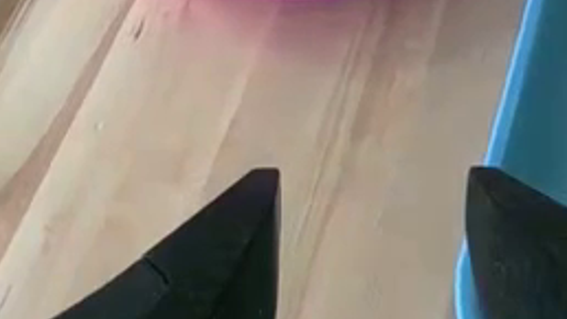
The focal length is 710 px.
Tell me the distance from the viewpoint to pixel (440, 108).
368 mm
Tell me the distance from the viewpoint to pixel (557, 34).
362 mm
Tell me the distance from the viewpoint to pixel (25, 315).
371 mm
